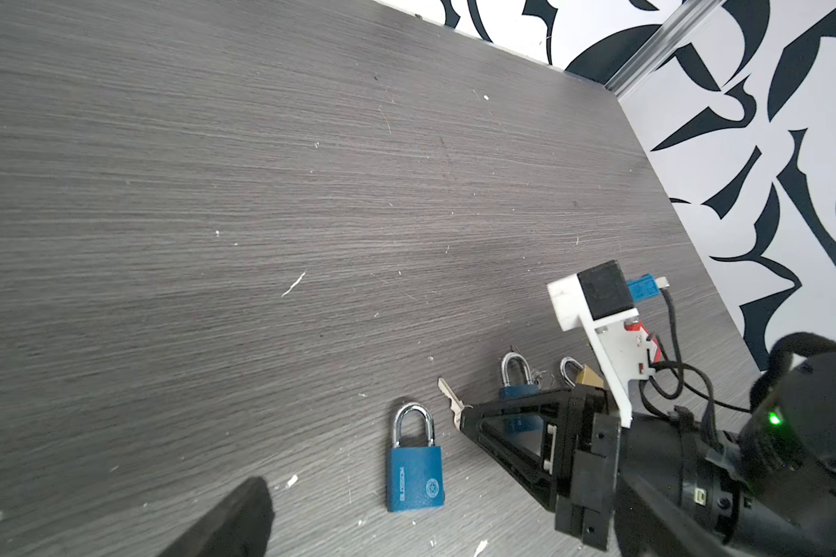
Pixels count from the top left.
<question>How far must I push the gripper forward so the fingertips line up with the blue padlock located at column 413, row 463?
A) 39 mm
B) 62 mm
C) 157 mm
D) 98 mm</question>
<answer>D</answer>
<question>how far sideways is the small key located at column 459, row 406 from the tool tip
Roughly is fine.</question>
<answer>right 19 mm</answer>
<question>Along the approach direction, how far is the small key located at column 459, row 406 past the fingertips?
A) 69 mm
B) 149 mm
C) 32 mm</question>
<answer>B</answer>
<question>Give the horizontal offset in the image from the fingertips to the blue padlock located at column 413, row 463. Roughly is fine.</question>
<answer>left 14 mm</answer>
